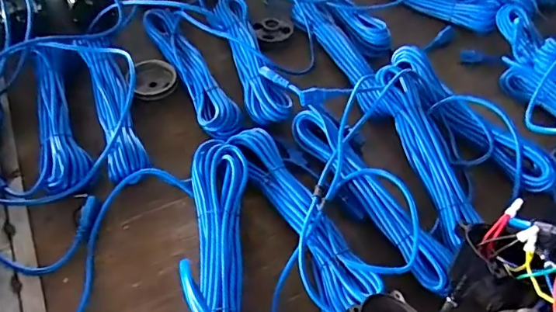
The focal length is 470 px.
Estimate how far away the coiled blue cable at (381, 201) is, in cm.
69.7
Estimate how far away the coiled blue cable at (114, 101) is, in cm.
79.7
